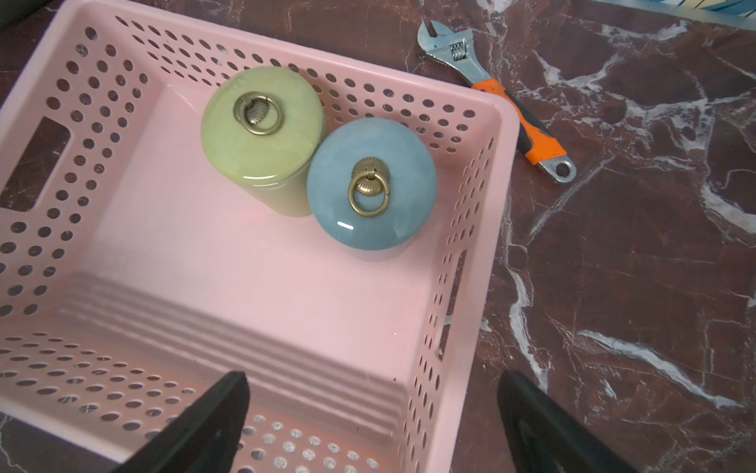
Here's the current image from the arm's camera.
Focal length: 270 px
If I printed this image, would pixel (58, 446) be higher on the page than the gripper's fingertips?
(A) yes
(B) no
(B)
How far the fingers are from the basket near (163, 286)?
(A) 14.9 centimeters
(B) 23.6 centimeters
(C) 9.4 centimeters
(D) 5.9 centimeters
(B)
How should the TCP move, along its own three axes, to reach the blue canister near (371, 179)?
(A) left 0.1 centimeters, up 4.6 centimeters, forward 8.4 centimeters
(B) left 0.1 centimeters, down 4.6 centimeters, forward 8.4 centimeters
(A)
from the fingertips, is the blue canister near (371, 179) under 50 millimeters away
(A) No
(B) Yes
(A)
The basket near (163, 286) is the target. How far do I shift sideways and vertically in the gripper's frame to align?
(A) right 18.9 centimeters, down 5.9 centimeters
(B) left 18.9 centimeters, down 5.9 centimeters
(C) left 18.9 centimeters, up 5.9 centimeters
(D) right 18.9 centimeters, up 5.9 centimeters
(B)
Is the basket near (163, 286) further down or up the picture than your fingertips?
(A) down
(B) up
(B)
